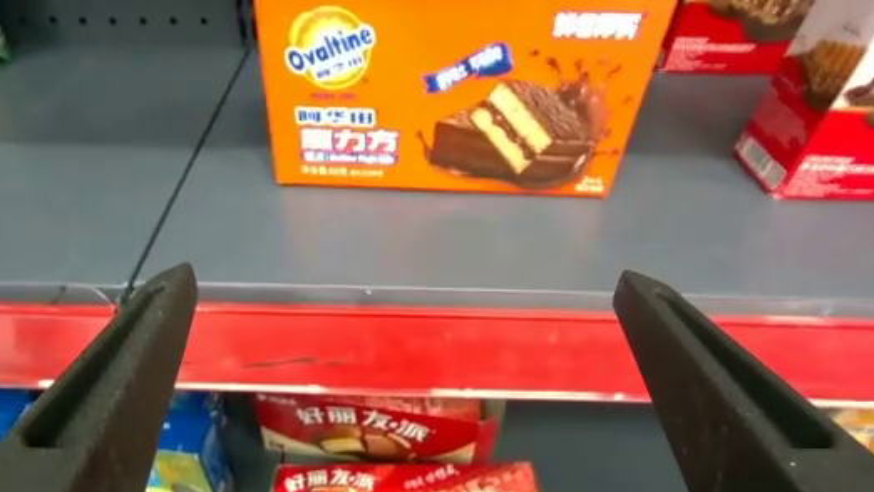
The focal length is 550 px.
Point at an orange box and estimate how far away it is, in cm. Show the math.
Location: (457, 92)
Edges: (265, 98), (642, 98)
Apparent size = 642 - 265 = 377 px
Real size ≈ 17.8 cm
Distance = focal length · real size / apparent size = 550 · 17.8 / 377 = 26.0 cm
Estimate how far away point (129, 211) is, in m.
0.28
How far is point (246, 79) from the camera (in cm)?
40.6
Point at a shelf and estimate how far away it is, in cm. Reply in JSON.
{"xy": [390, 342], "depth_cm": 23.7}
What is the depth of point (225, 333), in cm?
23.9
